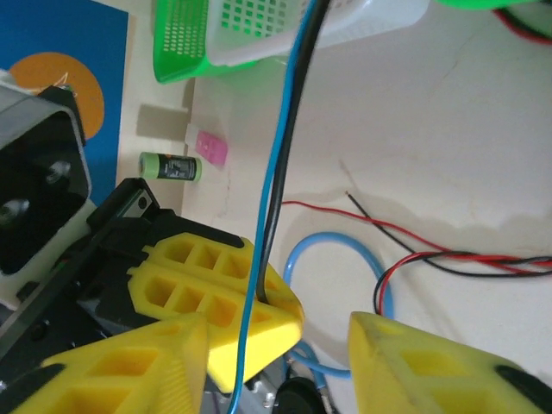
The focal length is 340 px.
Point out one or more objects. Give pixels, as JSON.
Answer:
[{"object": "blue cable", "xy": [281, 129]}]

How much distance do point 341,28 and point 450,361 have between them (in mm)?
223

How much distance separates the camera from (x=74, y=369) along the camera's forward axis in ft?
0.208

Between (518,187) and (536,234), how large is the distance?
1.30 inches

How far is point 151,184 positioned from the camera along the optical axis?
2.452 ft

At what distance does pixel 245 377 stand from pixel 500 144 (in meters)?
0.234

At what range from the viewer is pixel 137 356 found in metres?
0.074

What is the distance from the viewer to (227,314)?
0.411ft

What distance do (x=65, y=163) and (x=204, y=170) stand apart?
21.31 inches

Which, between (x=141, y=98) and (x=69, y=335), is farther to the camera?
(x=141, y=98)

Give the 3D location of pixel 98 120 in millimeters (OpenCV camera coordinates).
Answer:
(-347, -171, 665)

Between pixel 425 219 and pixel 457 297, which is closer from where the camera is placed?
pixel 457 297

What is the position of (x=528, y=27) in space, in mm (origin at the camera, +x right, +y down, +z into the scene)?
(172, -122, 228)

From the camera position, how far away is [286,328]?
4.76 inches

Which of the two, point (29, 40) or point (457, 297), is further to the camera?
point (29, 40)

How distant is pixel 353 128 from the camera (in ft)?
1.159

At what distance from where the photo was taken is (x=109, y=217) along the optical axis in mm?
156

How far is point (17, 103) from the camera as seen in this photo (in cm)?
9.4
